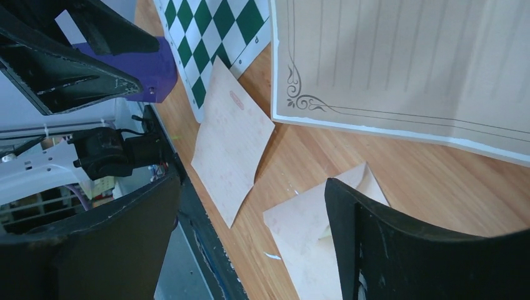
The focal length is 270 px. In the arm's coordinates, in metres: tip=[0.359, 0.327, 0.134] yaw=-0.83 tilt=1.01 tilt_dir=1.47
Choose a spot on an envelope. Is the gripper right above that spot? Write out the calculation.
Envelope: pixel (297, 222)
Where the gripper would land: (356, 150)
Gap right in the picture ≈ -0.067 m
Gap up in the picture ≈ -0.091 m
Picture right, in the arm's axes = (cos(yaw), sin(yaw)) = (cos(-0.83), sin(-0.83)) = (0.675, -0.738)
Picture up, in the arm's axes = (-sin(yaw), cos(yaw)) = (0.738, 0.675)
Move = gap right × picture right + gap up × picture up = -0.067 × (0.675, -0.738) + (-0.091) × (0.738, 0.675) = (-0.112, -0.012) m
Target = tip + move = (0.359, 0.327) + (-0.112, -0.012) = (0.247, 0.315) m
Distance to move = √((-0.112)² + (-0.012)²) = 0.113 m
Lined up (within 0.02 m)? 0.113 ≥ 0.02, so no
